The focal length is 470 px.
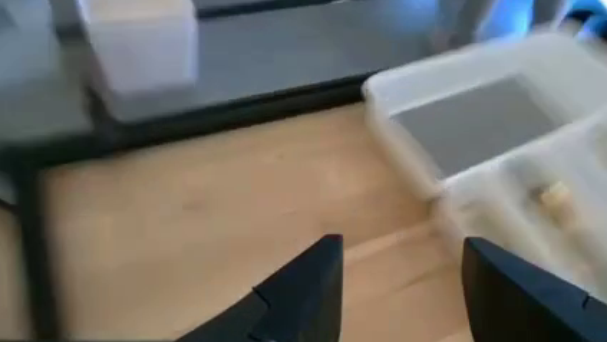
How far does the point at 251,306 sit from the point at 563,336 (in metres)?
0.045

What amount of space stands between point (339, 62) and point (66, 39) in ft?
3.033

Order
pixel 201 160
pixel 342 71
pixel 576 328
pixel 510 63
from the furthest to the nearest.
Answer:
pixel 342 71
pixel 510 63
pixel 201 160
pixel 576 328

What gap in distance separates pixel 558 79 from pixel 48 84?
58.59 inches

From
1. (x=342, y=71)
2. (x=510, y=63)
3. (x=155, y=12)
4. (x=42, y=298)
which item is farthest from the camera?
(x=342, y=71)

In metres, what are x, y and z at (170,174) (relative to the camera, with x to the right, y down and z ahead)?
(-0.110, 0.003, 0.400)

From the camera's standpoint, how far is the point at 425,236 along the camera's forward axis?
395mm

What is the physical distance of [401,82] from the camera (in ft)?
1.428

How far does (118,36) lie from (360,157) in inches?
45.58

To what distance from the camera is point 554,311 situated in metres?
0.064

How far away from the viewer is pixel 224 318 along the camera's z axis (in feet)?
0.229

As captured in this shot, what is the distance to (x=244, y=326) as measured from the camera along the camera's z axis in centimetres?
6.6

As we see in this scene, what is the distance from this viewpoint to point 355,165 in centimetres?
43.0

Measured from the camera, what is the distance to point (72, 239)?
35.7 centimetres

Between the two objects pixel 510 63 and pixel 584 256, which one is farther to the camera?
pixel 510 63

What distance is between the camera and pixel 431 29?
1984mm

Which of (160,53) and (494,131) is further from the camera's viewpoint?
(160,53)

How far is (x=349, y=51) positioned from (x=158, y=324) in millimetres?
1629

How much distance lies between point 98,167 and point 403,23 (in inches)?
71.10

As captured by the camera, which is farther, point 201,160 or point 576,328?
point 201,160

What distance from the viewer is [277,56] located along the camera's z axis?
1743mm

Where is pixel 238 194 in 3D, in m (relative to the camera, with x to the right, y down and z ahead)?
(-0.053, 0.020, 0.397)

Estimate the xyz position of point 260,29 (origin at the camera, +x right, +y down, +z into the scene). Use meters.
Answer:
(-0.161, -0.544, 1.821)
